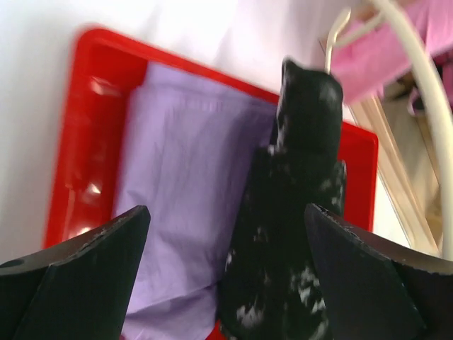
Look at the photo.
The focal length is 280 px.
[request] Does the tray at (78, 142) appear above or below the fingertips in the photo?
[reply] Above.
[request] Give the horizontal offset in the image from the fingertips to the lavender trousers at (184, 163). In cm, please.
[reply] Left by 3.7cm.
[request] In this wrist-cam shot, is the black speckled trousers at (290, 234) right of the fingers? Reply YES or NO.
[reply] YES.
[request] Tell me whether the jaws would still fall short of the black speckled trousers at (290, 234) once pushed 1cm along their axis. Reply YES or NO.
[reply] YES.
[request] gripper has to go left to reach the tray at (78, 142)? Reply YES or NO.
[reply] YES.
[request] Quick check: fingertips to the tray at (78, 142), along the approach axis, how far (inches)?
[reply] 2.5in.
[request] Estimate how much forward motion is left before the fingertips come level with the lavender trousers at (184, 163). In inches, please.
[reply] 3.5in.
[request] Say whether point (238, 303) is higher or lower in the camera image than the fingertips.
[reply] Lower.
